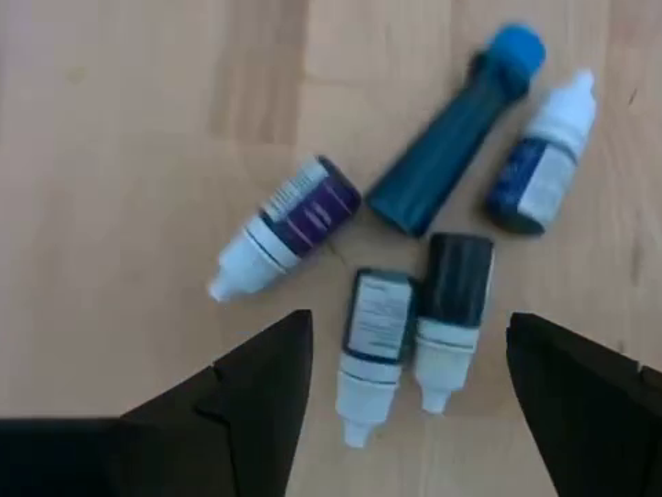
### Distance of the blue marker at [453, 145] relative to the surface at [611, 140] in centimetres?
5.6cm

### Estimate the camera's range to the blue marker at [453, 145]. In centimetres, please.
12.3cm

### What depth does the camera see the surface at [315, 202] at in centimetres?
12.5cm

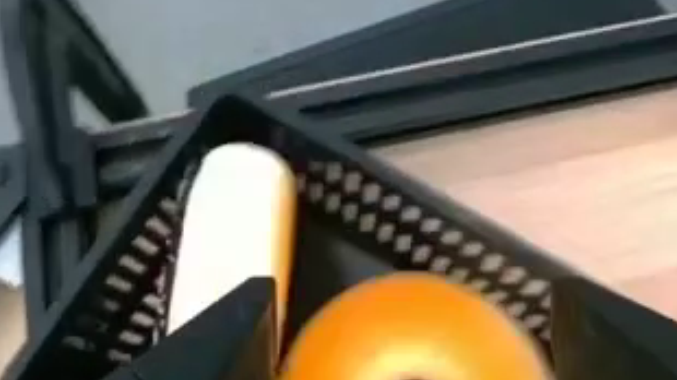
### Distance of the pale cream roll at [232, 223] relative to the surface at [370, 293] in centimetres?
6.1cm

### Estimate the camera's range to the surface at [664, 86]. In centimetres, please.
25.9cm

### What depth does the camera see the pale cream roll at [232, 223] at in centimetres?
17.1cm

